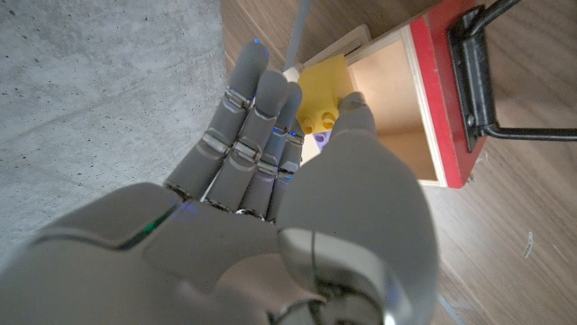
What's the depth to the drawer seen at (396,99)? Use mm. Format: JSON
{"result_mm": 232}

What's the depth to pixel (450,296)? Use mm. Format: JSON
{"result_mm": 350}

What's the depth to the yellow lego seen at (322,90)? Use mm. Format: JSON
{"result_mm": 130}

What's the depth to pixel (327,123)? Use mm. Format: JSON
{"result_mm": 133}

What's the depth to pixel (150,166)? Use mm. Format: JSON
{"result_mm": 758}

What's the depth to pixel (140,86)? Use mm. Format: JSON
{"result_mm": 472}

